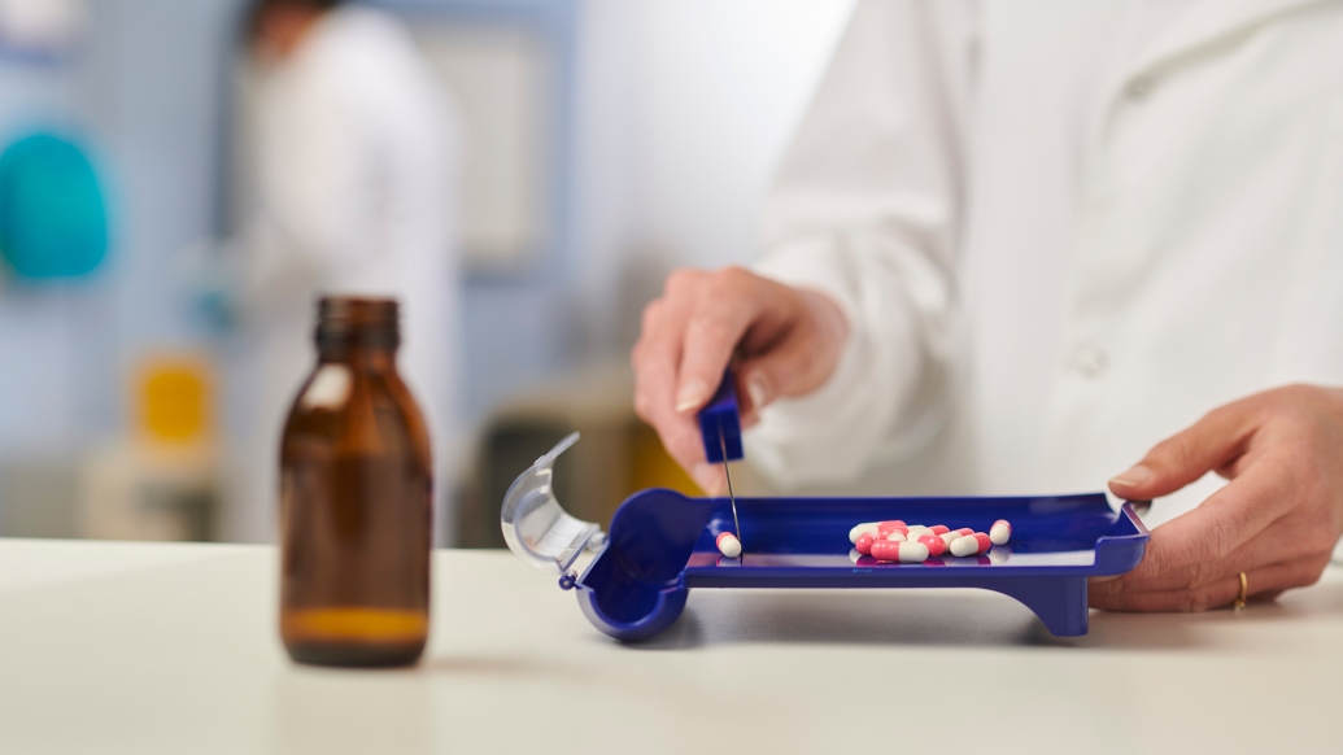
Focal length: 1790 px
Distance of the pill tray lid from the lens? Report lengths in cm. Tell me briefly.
Maybe 65.3 cm.
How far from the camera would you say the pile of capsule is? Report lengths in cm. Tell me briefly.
64.8 cm, roughly.
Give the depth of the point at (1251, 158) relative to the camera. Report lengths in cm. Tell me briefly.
The depth is 98.4 cm.
